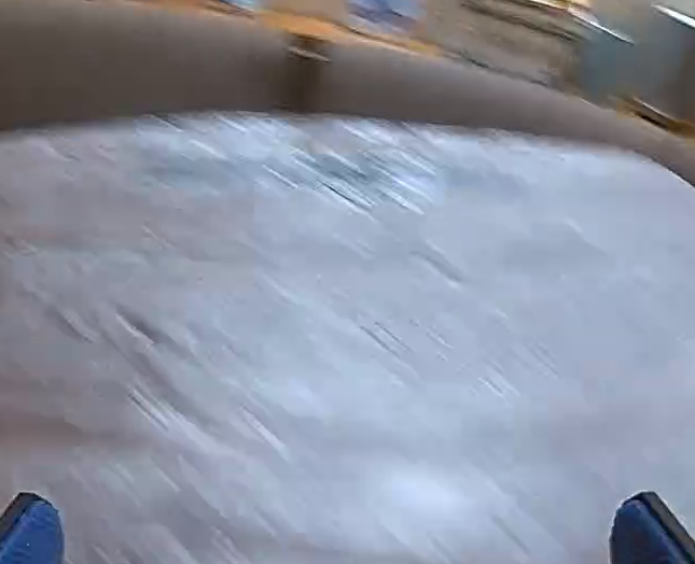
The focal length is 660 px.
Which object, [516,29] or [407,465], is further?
[516,29]

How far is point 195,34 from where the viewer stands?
3.958 feet

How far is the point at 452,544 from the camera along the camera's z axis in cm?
21.4

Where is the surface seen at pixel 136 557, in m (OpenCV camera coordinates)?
(-0.067, 0.086, 0.191)

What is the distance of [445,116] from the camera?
45.79 inches

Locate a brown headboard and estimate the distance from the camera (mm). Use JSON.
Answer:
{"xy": [126, 73], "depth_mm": 1238}

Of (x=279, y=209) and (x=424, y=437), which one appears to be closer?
(x=424, y=437)

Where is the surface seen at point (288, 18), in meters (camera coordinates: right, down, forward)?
(-0.128, -0.584, 1.393)

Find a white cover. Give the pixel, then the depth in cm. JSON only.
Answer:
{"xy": [299, 353], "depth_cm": 28.3}

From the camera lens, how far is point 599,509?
235 mm

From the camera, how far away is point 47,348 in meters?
0.26

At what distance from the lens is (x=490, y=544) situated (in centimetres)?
21.6

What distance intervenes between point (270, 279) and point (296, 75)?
1.04 m

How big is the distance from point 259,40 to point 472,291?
3.300ft

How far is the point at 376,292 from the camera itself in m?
0.33

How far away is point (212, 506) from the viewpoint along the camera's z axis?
0.21 meters

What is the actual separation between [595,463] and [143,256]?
0.23m

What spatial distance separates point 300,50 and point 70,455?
3.821ft

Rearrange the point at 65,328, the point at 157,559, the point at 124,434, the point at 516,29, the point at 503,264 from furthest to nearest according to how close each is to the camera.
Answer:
the point at 516,29
the point at 503,264
the point at 65,328
the point at 124,434
the point at 157,559
